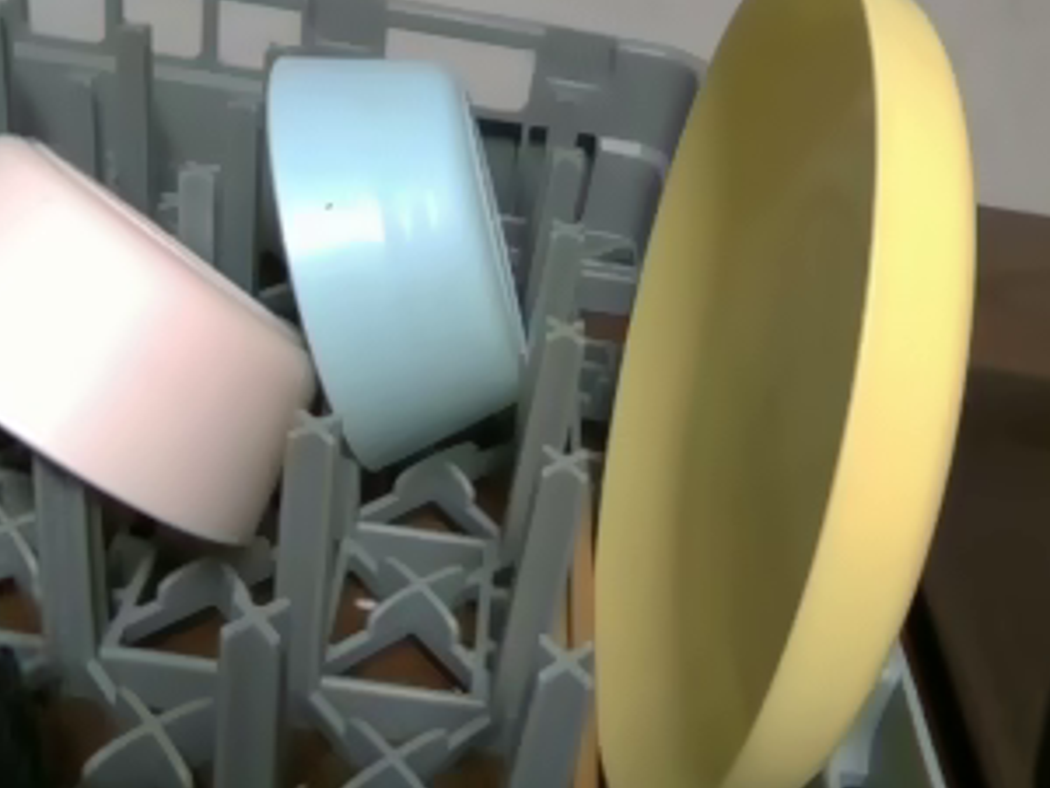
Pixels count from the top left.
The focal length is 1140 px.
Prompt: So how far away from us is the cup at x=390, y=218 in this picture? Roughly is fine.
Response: 11 inches

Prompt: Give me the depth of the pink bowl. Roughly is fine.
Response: 9 inches

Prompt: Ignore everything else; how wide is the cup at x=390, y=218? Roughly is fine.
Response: 2 inches

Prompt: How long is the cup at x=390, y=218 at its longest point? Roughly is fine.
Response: 4 inches

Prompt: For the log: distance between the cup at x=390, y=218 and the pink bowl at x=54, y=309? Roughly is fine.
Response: 3 inches

